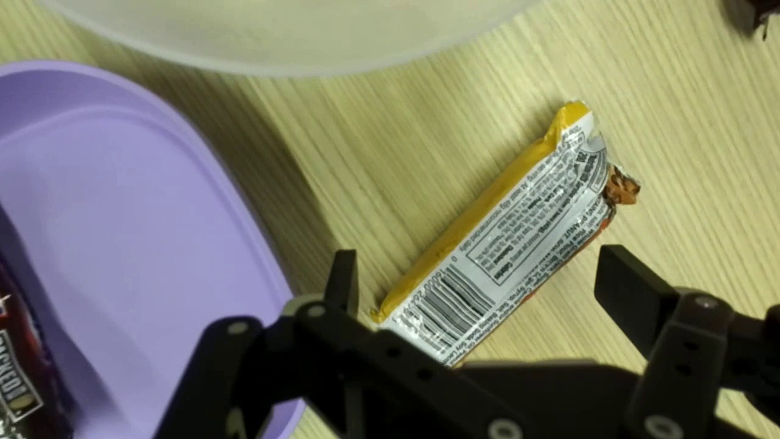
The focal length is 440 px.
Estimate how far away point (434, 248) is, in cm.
19.2
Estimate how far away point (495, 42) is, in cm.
18.1
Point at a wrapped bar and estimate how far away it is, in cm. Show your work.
Pixel: (499, 247)
Opposite edges: (471, 206), (548, 278)
Apparent size = √((548 − 471)² + (278 − 206)²) = 105 px
Real size ≈ 4.2 cm
Depth = focal length × real size ÷ apparent size = 440 × 4.2 ÷ 105 = 17.6 cm
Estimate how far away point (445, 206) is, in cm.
19.7
